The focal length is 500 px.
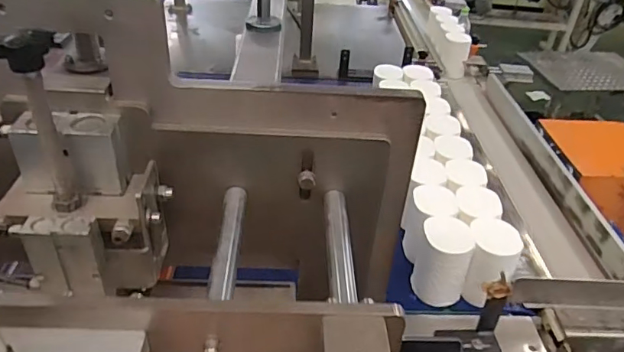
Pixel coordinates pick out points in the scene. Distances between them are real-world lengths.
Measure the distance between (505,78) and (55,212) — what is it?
4.987 feet

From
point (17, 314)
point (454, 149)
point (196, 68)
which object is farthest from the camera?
point (196, 68)

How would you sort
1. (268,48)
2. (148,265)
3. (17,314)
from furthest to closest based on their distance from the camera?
(268,48) > (148,265) > (17,314)

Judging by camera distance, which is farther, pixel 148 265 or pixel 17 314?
pixel 148 265

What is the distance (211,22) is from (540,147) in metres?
1.36

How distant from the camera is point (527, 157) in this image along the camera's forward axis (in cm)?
127.2

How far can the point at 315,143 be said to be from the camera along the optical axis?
53.9 cm

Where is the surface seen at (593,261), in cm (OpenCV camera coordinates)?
(56.0, 16.9, 98.9)

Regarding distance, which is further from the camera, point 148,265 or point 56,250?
point 148,265

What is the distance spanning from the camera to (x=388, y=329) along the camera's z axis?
0.39 meters

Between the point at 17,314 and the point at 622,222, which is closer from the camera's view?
the point at 17,314

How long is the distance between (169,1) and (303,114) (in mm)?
1811

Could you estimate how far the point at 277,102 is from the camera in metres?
0.52

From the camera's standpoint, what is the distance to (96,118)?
1.646 ft

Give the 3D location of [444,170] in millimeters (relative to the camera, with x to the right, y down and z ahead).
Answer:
(266, -12, 998)

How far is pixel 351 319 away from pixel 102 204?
0.28m

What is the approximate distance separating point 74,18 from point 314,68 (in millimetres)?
1253

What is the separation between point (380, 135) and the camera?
0.53 metres

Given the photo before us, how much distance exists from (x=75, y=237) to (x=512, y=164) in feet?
3.54

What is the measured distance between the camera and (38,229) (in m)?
0.47

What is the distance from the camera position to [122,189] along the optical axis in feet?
1.72

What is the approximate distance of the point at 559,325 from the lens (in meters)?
0.85

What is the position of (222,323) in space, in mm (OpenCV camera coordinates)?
(-76, 125, 421)
